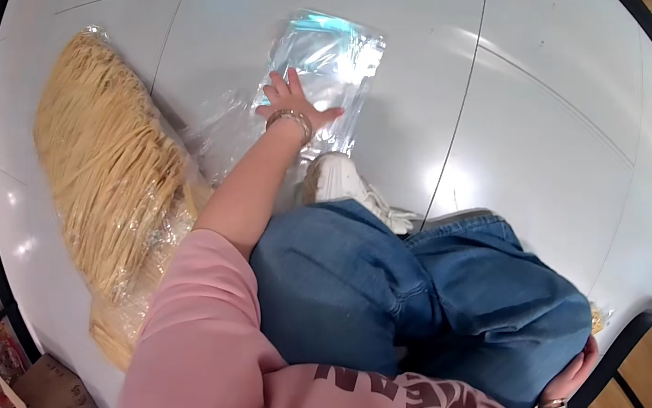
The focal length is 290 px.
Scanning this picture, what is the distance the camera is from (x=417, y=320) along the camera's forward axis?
0.385m

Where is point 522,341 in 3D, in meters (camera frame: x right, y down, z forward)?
(0.273, 0.181, 0.288)

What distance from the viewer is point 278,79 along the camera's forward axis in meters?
0.450

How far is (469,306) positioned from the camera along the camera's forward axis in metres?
0.369

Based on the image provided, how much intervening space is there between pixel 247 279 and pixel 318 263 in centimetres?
7.5

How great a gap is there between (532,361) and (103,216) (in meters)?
0.702

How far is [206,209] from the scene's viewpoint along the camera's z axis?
276 millimetres

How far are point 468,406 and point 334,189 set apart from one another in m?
0.326

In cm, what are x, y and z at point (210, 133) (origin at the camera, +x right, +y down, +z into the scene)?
(-20.1, -12.6, 46.2)

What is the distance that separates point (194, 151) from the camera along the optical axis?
45.9cm

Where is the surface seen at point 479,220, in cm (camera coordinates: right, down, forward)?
(27.9, 2.6, 46.4)

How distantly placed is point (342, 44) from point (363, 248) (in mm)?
353

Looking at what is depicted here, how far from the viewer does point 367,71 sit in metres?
0.455

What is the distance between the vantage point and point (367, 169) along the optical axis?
0.493 meters

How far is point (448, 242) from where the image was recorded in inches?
17.81

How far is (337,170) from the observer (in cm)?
41.3

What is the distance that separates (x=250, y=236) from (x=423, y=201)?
340 millimetres

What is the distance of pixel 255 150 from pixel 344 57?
0.805 feet
